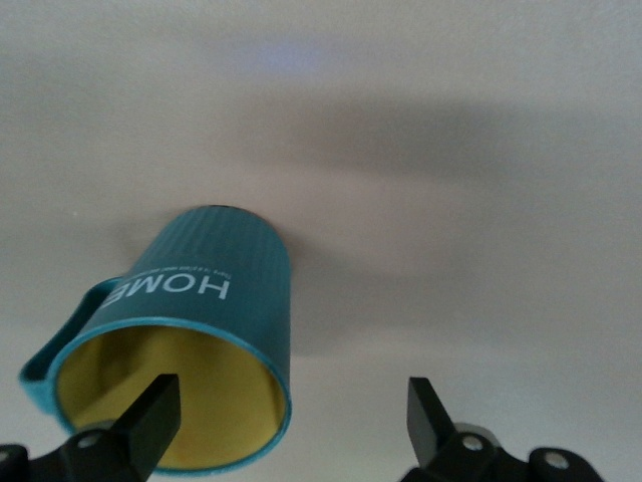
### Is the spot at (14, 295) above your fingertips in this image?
Yep.

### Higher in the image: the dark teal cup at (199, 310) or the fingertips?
The dark teal cup at (199, 310).

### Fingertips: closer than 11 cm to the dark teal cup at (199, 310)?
Yep.

